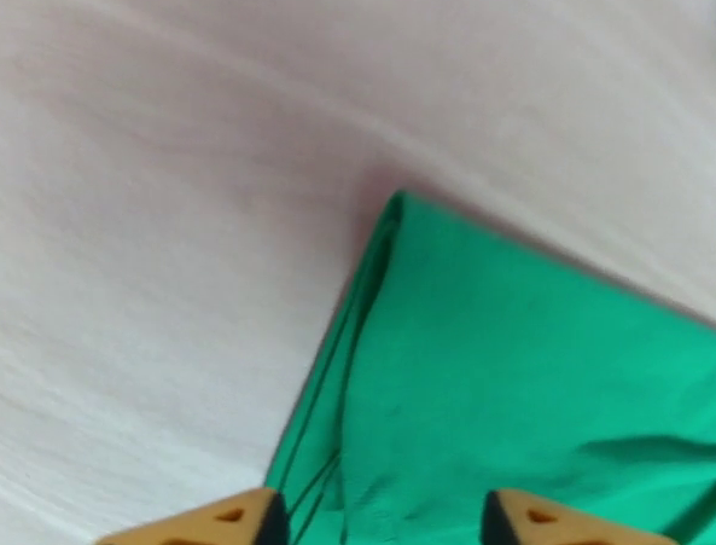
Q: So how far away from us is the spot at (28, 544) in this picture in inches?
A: 5.8in
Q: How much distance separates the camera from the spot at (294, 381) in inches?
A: 6.6in
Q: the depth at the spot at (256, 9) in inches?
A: 6.2in
